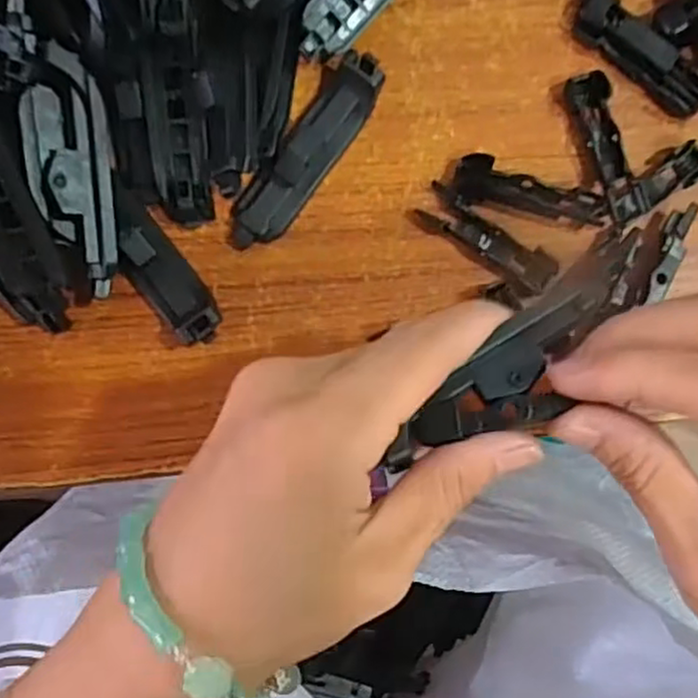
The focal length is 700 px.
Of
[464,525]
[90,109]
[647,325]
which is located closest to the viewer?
[647,325]

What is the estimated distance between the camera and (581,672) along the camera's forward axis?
0.42 m

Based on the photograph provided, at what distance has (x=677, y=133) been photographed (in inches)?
10.19

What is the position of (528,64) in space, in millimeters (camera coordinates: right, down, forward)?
(68, -106, 262)

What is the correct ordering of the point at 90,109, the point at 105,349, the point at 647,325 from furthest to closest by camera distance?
the point at 105,349 → the point at 90,109 → the point at 647,325

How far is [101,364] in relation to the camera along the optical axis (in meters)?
0.26

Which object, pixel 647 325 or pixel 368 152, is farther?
pixel 368 152

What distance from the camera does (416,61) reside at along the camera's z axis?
0.26 m

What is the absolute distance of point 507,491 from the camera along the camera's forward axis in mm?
349

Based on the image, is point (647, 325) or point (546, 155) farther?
point (546, 155)

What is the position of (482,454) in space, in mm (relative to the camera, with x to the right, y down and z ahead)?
(34, 27, 176)

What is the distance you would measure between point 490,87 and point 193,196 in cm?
11.5

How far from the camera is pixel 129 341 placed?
257mm

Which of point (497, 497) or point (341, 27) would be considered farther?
point (497, 497)

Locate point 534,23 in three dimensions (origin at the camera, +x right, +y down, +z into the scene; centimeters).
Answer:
(7.0, -12.1, 26.2)

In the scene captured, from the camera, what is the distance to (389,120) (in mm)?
262

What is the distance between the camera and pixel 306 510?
0.15 meters

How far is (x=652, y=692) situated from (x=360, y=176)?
13.28 inches

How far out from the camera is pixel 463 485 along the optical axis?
17.3 centimetres

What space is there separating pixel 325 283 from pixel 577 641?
12.78 inches

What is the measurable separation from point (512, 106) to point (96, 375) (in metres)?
0.18

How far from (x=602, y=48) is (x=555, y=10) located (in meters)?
0.02

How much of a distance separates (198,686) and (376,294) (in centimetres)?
14.6
